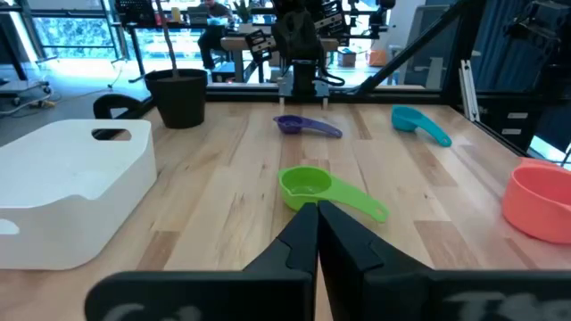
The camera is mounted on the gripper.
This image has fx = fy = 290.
To slide the green cup @ x=310, y=185 away from the orange cup @ x=536, y=203, which way should I push it, right or left, from the camera's view? left
Which way should a virtual pan shift the view, right or left, so that the white basket @ x=78, y=178 drifts toward the edge? right
Once the image is turned upside down by a half-turn rotation, is the orange cup @ x=536, y=203 on the right or left of the green cup @ x=310, y=185? left
Which side edge of the frame is the white basket @ x=78, y=178 farthest from: right or left? right
